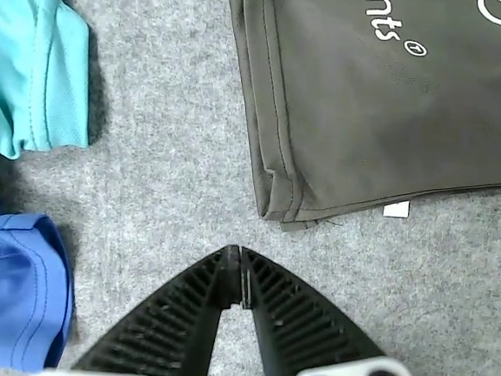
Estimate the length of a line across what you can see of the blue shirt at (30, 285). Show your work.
Real size ≈ 8.2 cm
Edges: (30, 214), (30, 371)
Size in the image = 371 - 214 = 157 px
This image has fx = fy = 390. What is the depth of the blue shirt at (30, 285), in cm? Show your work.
Distance from the camera = focal length · real size / size in the image = 390 · 8.2 / 157 = 20.4 cm
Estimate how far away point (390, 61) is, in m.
0.214
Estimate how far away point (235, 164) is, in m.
0.222
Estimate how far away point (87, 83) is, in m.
0.207
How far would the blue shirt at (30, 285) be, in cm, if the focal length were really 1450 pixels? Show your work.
Distance from the camera = focal length · real size / size in the image = 1450 · 8.2 / 157 = 75.7 cm
